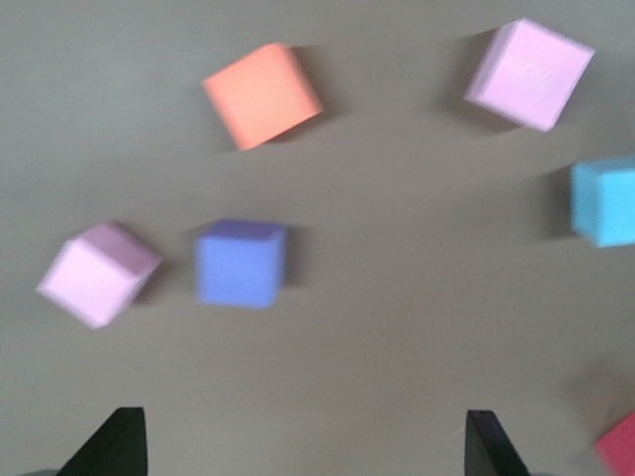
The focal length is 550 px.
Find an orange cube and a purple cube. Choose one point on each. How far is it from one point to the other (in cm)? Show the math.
Orange cube: pixel (260, 95), depth ≈ 41.7 cm
Purple cube: pixel (237, 265), depth ≈ 45.7 cm
Gap across the image ≈ 13.5 cm
Depth gap = 45.7 - 41.7 = 4.0 cm
Straight-line distance = √(gap across the image² + depth gap²) = √(13.5² + 4.0²) = 14.1 cm
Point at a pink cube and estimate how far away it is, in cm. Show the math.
Location: (97, 275)
Edges: (70, 312), (130, 231)
Size in the image = √((130 - 70)² + (312 - 231)²) = 101 px
Real size ≈ 9.1 cm
Depth = focal length × real size / size in the image = 550 × 9.1 / 101 = 49.6 cm
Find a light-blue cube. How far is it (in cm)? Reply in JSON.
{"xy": [627, 200], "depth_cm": 42.5}
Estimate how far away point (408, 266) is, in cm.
51.4
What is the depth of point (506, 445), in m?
0.129
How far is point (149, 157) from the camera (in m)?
0.496
